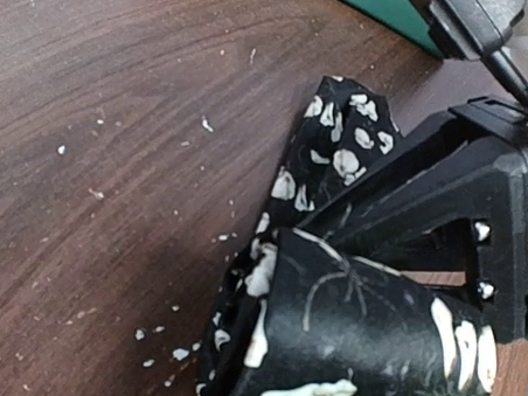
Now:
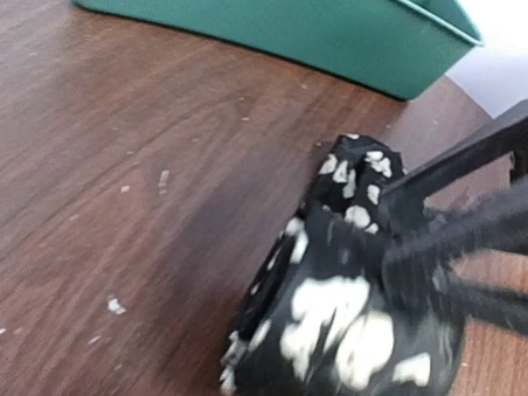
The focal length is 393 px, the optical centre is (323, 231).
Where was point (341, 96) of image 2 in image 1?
[388, 41]
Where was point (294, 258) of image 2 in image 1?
moved
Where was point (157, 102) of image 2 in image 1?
[246, 4]
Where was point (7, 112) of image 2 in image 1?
out of view
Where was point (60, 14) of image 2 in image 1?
out of view
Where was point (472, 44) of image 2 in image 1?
hidden
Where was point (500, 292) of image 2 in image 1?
moved
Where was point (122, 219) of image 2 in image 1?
[213, 69]
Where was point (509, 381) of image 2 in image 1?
hidden
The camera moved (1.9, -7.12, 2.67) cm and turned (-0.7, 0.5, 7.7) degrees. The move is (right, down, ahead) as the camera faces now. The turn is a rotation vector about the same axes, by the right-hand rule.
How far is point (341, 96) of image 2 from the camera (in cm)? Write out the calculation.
In image 1: (388, 41)
Lens distortion: too large to triangulate
Estimated depth ≈ 27.5 cm
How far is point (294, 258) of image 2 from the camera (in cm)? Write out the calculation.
In image 1: it moved, so can't triangulate
Estimated depth ≈ 10.5 cm
